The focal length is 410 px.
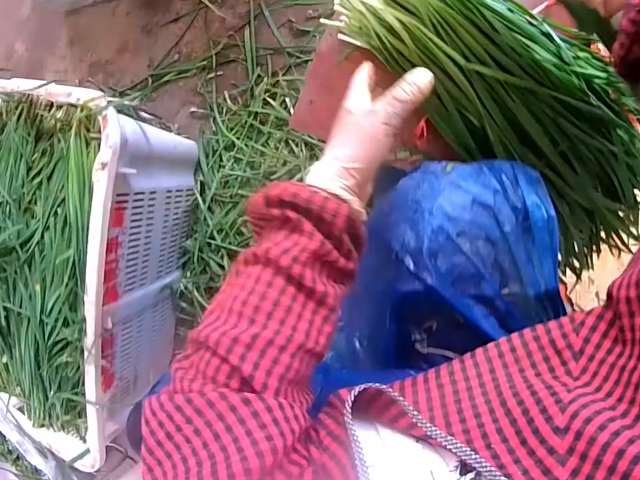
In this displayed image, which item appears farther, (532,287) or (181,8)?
(181,8)

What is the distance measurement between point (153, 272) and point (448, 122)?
588 mm

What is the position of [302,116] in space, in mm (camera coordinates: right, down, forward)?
(-23, -153, 498)

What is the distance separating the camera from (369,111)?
31.0cm

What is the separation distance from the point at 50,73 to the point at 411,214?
115.3cm

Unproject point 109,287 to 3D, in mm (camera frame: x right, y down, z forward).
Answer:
(-331, 80, 585)

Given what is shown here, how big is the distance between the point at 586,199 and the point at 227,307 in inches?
15.50

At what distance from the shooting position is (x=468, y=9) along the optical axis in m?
0.33

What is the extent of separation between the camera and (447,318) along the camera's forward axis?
13.60 inches

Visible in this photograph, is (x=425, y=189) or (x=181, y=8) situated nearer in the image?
(x=425, y=189)

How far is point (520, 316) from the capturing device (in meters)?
0.34

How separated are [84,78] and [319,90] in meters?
0.81

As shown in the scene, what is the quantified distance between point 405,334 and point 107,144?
0.45m

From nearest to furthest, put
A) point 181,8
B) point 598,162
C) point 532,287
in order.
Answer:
point 532,287 → point 598,162 → point 181,8

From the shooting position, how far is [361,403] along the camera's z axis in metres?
0.31

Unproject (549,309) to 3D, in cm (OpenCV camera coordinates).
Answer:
(20.4, 6.7, 32.6)

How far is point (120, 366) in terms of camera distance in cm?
66.7

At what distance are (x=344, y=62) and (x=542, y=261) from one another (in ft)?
1.05

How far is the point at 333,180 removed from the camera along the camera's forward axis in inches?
12.12

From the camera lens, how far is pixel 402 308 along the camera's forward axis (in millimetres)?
361

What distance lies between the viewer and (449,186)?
0.34 metres

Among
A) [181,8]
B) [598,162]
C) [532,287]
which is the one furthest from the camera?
[181,8]

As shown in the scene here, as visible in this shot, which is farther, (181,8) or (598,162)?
(181,8)
